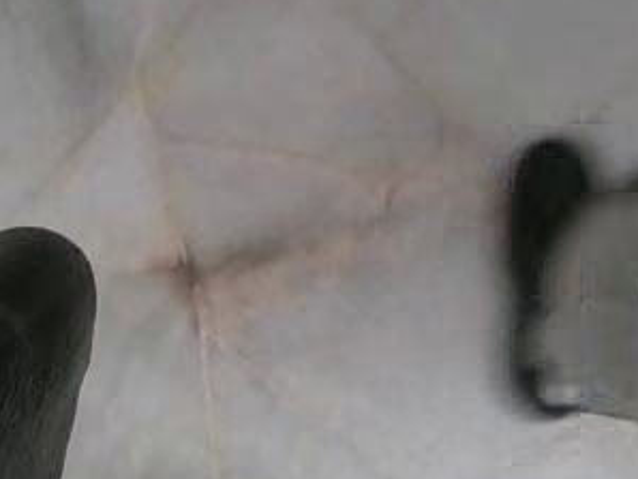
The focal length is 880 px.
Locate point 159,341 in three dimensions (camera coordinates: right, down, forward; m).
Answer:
(-0.116, 0.074, 0.636)

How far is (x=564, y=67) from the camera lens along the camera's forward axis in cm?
58.6

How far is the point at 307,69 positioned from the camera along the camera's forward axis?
600 mm

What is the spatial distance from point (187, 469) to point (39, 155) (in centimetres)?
25.5

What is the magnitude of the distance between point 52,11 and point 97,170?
0.377 feet

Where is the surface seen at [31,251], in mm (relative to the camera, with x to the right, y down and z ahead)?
(-31, 1, 93)

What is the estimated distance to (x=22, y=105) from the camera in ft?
2.031

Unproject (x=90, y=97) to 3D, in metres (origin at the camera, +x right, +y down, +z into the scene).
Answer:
(-0.161, -0.101, 0.614)

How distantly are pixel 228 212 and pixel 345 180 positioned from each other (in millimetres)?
87

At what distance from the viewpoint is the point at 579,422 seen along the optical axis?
2.030ft

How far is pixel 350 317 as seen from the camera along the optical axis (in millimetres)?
620

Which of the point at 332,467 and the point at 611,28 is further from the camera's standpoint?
the point at 332,467

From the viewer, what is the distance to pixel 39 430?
3.17 inches

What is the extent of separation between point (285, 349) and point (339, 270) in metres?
0.070

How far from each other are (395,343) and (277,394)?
9.3 cm

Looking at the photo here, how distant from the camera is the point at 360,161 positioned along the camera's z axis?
1.984ft

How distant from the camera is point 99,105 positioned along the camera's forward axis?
0.614 m

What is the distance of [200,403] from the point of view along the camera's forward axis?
2.099ft

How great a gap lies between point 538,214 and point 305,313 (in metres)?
0.176
